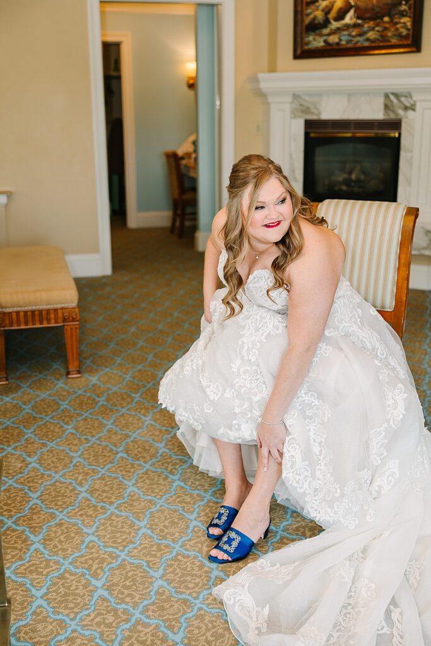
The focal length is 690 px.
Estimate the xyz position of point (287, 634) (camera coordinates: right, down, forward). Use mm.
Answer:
(185, 802, 1785)

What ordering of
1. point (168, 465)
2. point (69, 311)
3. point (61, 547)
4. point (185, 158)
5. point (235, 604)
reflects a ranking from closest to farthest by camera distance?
point (235, 604) < point (61, 547) < point (168, 465) < point (69, 311) < point (185, 158)

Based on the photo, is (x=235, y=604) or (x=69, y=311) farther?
(x=69, y=311)

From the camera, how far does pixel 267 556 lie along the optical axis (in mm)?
2090

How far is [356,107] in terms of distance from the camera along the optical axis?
5.43 meters

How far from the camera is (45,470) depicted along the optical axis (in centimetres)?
283

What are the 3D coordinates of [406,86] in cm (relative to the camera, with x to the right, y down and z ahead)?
(140, -174, 511)

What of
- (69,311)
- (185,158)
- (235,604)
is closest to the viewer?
(235,604)

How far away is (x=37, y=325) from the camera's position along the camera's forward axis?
3.66 meters

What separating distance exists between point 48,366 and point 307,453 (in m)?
2.23

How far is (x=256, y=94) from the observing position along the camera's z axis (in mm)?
5840

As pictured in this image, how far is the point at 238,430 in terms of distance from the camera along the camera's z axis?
2.28m

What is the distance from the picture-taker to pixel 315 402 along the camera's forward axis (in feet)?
7.07

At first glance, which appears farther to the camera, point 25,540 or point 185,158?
point 185,158

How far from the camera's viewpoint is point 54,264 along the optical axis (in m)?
4.16

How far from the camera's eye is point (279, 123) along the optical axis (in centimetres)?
566

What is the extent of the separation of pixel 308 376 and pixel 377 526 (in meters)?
0.49

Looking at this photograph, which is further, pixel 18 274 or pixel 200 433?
pixel 18 274

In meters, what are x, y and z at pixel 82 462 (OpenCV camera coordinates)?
(-0.55, 0.58, 2.89)

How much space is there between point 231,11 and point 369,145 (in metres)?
1.59

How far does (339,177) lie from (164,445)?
3482mm

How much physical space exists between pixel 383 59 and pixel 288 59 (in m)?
0.77

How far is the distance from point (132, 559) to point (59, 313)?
1.72 meters
